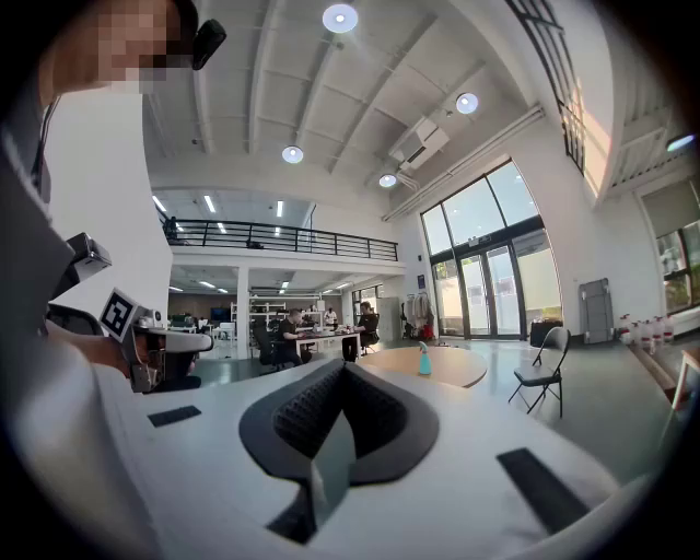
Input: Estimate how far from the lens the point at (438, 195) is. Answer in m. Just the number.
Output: 4.42
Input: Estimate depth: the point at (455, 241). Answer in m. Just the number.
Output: 4.18
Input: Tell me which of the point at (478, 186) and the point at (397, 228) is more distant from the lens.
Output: point at (397, 228)
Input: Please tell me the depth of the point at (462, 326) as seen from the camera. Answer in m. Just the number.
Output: 3.96
